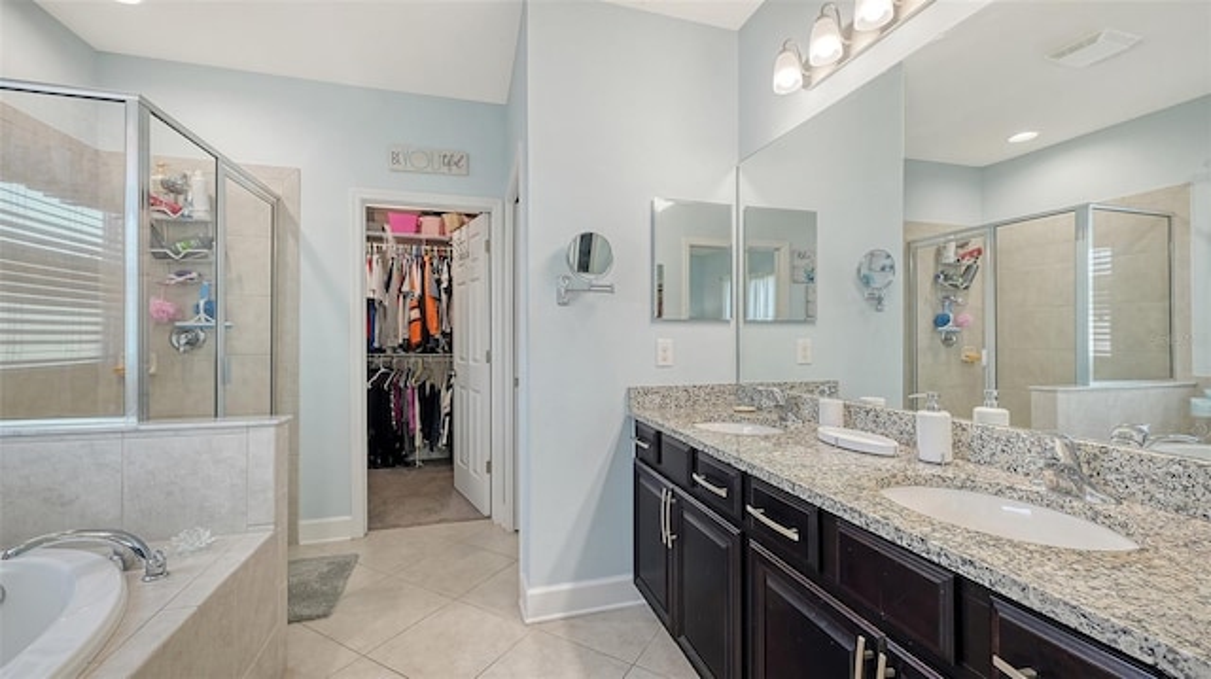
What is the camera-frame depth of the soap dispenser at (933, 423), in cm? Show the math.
Edges: (929, 391), (938, 464)
Real span across the view: about 19.1 cm
Apparent span = sqrt((938 - 929)^2 + (464 - 391)^2) = 74 px
Focal length: about 490 px
Distance from the camera = focal length * real span / apparent span = 490 * 19.1 / 74 = 126.5 cm
